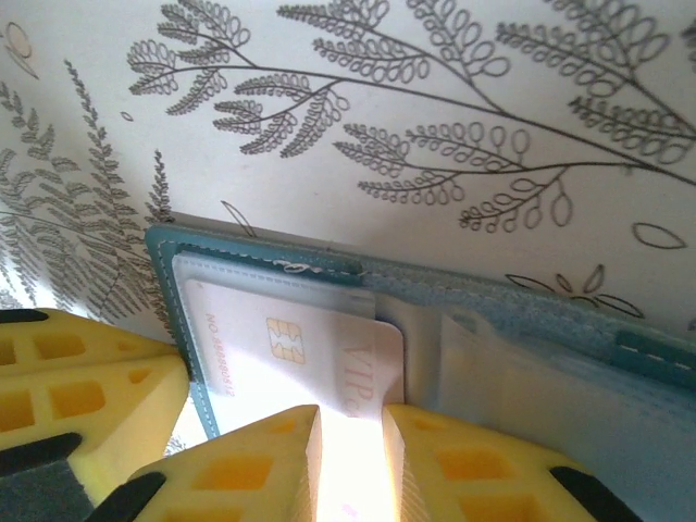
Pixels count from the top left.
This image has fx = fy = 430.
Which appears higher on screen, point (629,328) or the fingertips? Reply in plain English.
In the photo, point (629,328) appears higher than the fingertips.
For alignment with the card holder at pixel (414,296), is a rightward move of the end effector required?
Yes.
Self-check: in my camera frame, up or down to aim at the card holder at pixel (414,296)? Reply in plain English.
Up, in the image.
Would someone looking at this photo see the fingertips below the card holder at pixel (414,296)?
Yes.
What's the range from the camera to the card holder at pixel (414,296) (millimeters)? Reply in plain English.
It's 77 millimeters away.
